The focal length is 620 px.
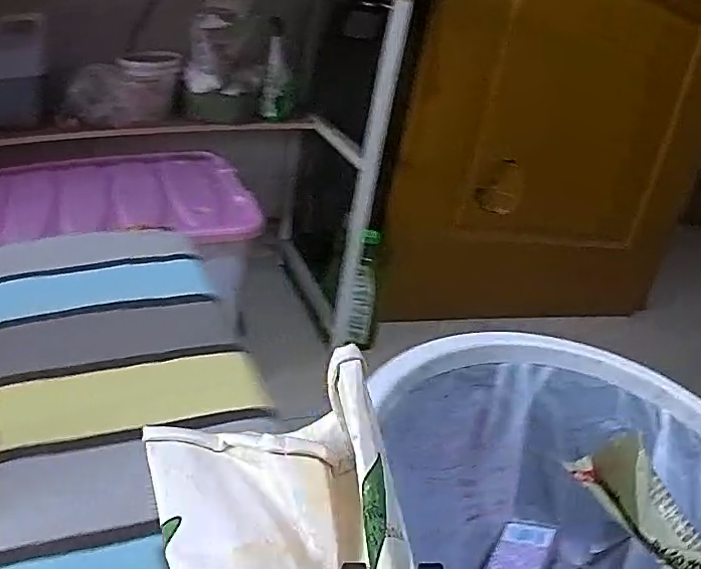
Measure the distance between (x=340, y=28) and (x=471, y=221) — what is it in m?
0.485

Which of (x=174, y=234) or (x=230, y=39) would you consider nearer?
(x=174, y=234)

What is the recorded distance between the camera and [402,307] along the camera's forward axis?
4.320 feet

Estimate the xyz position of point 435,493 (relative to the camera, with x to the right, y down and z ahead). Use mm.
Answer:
(50, 121, 345)

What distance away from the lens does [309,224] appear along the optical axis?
4.463ft

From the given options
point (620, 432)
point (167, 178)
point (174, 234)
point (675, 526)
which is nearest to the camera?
point (675, 526)

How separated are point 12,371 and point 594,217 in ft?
4.391

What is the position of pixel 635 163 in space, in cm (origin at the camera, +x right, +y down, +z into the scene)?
(65.0, -31.0, 132.7)

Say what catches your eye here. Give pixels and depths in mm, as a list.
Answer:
- pink-lidded box [93,210]: 882 mm
- white paper bag [253,552]: 136 mm
- striped mat [52,421]: 243 mm
- shelf rack [82,120]: 1037 mm

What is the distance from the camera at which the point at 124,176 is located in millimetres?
1013

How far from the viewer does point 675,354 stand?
1.478 metres

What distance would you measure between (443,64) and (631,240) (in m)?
0.709

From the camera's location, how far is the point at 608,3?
108.6 centimetres

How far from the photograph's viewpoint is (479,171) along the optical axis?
1212 mm

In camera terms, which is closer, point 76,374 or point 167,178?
point 76,374

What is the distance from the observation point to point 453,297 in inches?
53.12

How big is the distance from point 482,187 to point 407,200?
0.162 meters

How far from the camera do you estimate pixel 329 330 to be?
4.012 ft
